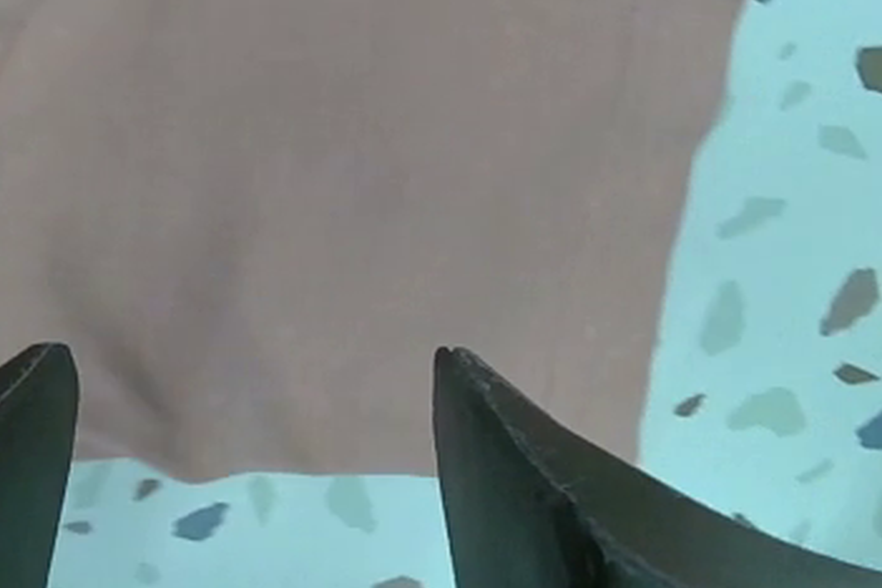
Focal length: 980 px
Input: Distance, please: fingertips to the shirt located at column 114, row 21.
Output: 11.1 centimeters
